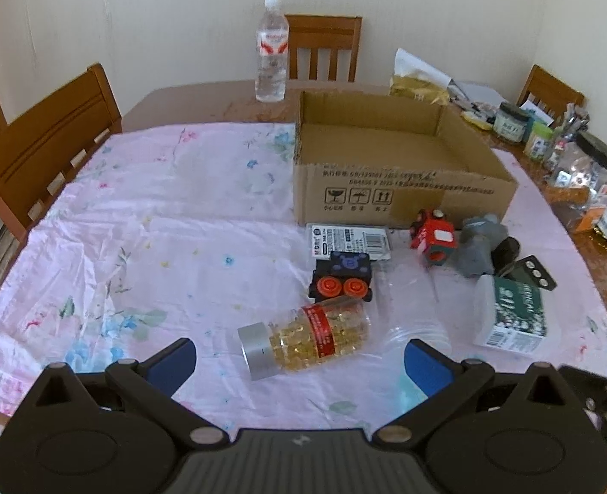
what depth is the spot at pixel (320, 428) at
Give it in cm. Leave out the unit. 19.6
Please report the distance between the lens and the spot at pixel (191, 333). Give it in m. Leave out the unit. 0.245
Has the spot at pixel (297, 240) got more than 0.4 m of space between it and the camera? no
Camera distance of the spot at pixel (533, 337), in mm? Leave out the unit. 207
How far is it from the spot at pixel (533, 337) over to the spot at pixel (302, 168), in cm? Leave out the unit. 25.1
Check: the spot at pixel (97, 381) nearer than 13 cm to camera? yes
